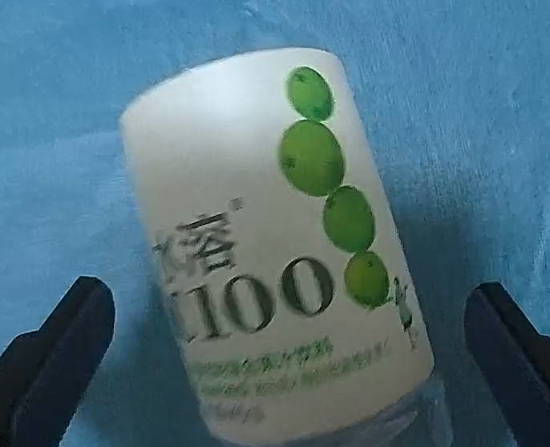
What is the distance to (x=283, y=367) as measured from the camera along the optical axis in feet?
0.329

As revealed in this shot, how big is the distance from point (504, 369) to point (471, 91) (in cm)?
11.6

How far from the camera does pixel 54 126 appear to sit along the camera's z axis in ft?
0.533

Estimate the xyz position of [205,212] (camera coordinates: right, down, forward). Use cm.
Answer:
(-1.4, -0.2, 10.3)

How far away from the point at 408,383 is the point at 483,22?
144 millimetres

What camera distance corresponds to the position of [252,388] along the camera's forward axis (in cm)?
10.2

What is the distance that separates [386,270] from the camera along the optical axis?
110 millimetres

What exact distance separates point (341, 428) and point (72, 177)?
0.393 ft

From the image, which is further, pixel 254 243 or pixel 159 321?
pixel 159 321

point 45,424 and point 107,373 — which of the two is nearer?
point 45,424

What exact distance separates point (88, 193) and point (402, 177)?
0.108 m

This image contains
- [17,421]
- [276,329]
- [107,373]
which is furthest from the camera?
[107,373]

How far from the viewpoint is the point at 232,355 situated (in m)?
0.104

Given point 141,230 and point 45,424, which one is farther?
point 141,230

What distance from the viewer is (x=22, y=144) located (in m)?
0.161

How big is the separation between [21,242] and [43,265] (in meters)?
0.012

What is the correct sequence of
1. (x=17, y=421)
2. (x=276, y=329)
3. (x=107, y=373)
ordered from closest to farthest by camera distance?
(x=17, y=421) < (x=276, y=329) < (x=107, y=373)

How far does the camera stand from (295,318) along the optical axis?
101mm

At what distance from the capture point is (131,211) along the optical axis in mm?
162

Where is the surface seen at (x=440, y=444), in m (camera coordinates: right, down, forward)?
(0.040, 0.057, 0.111)

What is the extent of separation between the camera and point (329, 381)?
100 mm

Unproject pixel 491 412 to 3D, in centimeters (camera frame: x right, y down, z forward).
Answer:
(7.9, 7.3, 16.4)

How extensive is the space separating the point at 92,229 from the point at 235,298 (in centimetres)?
8.1
